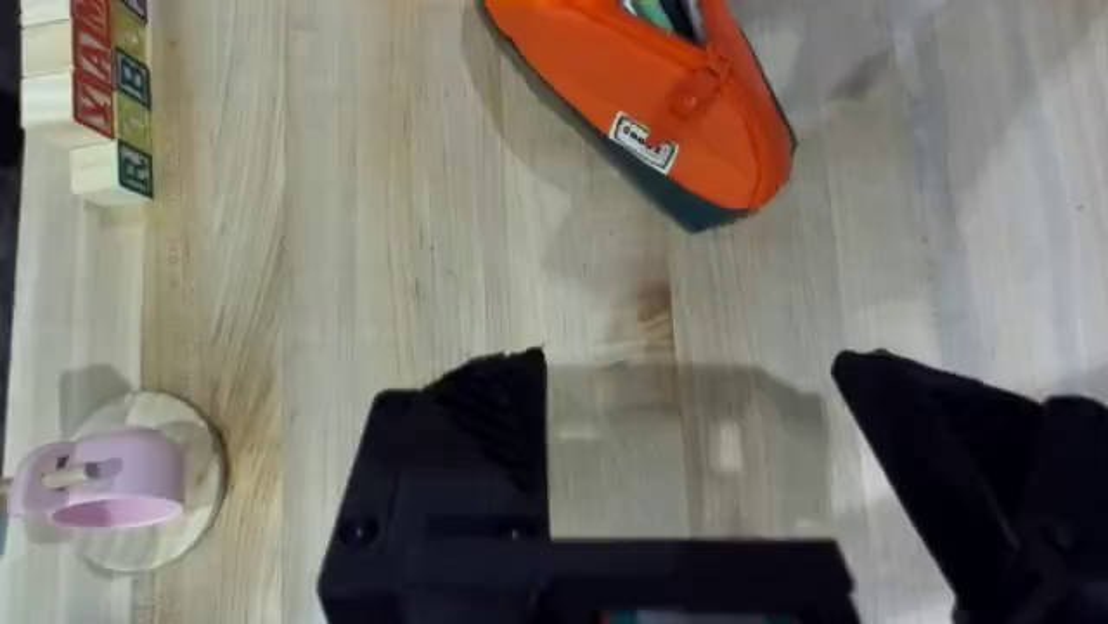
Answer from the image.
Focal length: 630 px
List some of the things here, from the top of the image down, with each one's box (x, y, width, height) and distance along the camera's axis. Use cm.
1. orange pencil case: [483, 0, 312, 231]; 29.3 cm
2. wooden letter block: [111, 0, 36, 62]; 39.3 cm
3. wooden letter block: [73, 19, 41, 69]; 36.1 cm
4. wooden letter block: [116, 50, 36, 57]; 39.0 cm
5. wooden letter block: [21, 71, 93, 76]; 34.3 cm
6. wooden letter block: [114, 92, 38, 62]; 38.4 cm
7. wooden letter block: [71, 140, 83, 66]; 36.7 cm
8. round wooden coaster: [74, 392, 153, 182]; 35.9 cm
9. pink mug: [9, 428, 176, 101]; 28.9 cm

